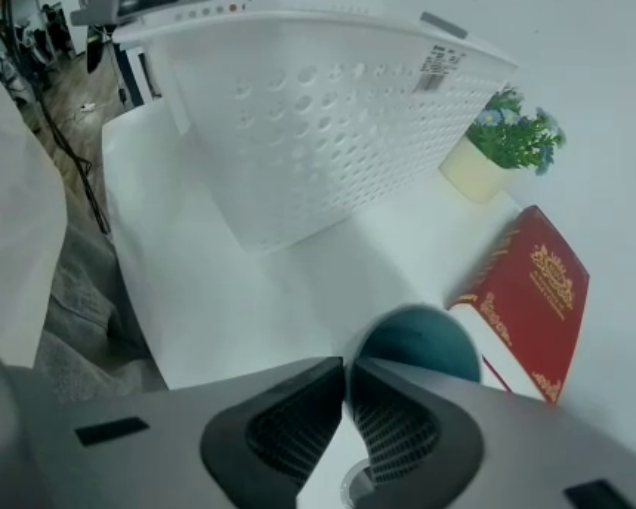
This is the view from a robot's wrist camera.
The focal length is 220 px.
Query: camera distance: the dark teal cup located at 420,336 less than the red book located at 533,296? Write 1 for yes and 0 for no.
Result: 1
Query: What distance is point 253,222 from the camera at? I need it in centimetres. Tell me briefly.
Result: The distance from the camera to point 253,222 is 17.8 centimetres.
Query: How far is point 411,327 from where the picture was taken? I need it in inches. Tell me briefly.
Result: Point 411,327 appears at a camera distance of 5.2 inches.
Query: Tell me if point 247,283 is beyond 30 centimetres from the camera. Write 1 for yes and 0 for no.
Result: 0
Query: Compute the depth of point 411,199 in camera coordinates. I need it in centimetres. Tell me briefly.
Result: The distance between the lens and point 411,199 is 30.7 centimetres.
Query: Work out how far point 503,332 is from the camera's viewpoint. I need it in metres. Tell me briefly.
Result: The camera sees point 503,332 at a depth of 0.177 metres.
